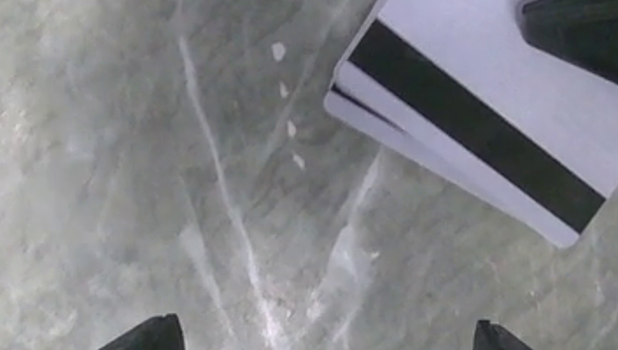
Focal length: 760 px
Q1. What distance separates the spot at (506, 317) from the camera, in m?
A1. 0.230 m.

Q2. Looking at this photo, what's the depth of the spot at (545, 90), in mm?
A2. 204 mm.

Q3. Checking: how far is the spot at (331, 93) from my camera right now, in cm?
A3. 20.0 cm.

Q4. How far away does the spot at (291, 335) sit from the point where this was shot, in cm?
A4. 21.8 cm.

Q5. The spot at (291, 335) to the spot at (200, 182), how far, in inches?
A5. 2.0 in.

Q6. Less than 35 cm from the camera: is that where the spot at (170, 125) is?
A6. Yes.

